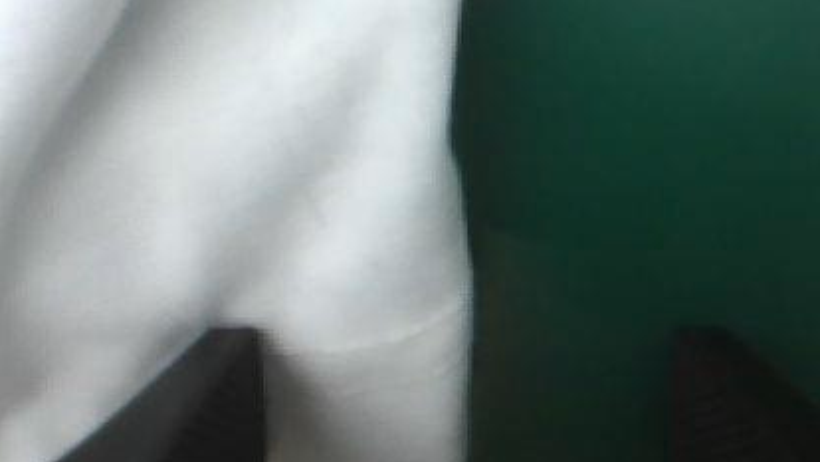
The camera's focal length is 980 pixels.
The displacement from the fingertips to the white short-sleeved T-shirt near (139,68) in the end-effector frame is 37 millimetres left, 41 millimetres up and 2 millimetres forward.
